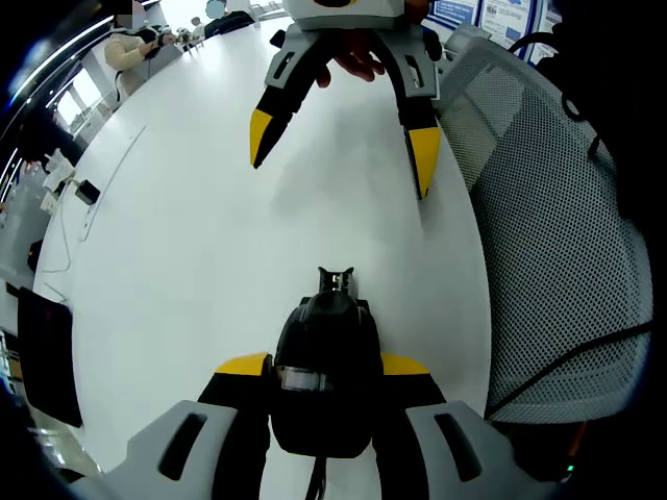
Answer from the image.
viewer distance to the small metal end hook located at (x=335, y=279) = 6.4 inches
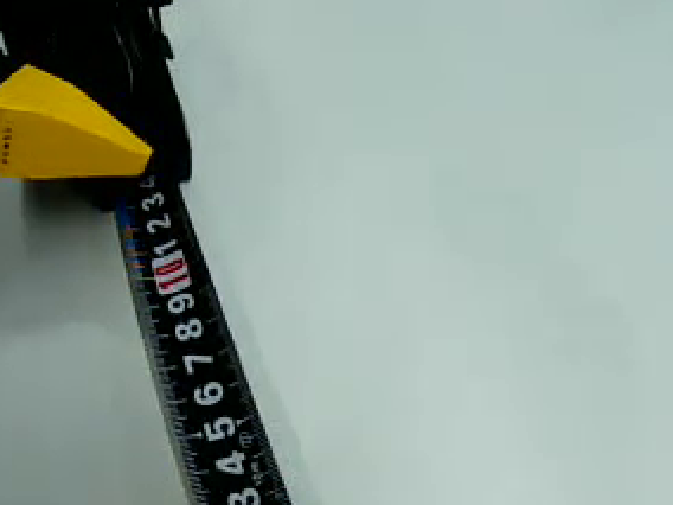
viewer distance to the blade located at (x=195, y=363) = 4.7 inches
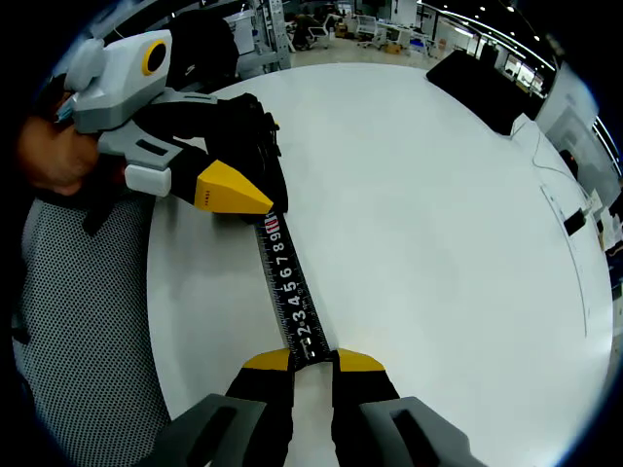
viewer distance to the case located at (x=248, y=131) = 4.9 inches
